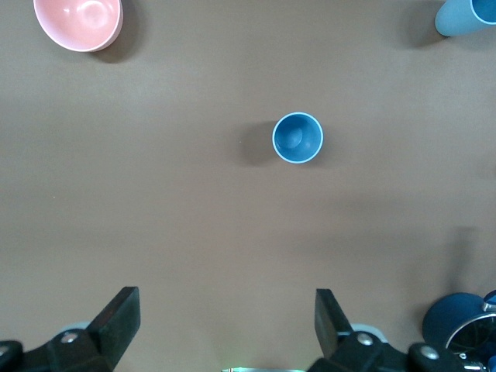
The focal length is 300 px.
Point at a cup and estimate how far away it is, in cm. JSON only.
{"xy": [297, 135], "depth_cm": 55.9}
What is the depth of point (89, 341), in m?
0.107
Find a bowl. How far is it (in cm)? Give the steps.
Position in the image: (80, 25)
Edges: (41, 25), (121, 25)
Apparent span = 121 - 41 = 80 px
Real span ≈ 12.6 cm
Depth = focal length · real span / apparent span = 300 · 12.6 / 80 = 47.2 cm
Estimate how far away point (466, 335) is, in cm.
58.0
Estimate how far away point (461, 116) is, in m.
0.557
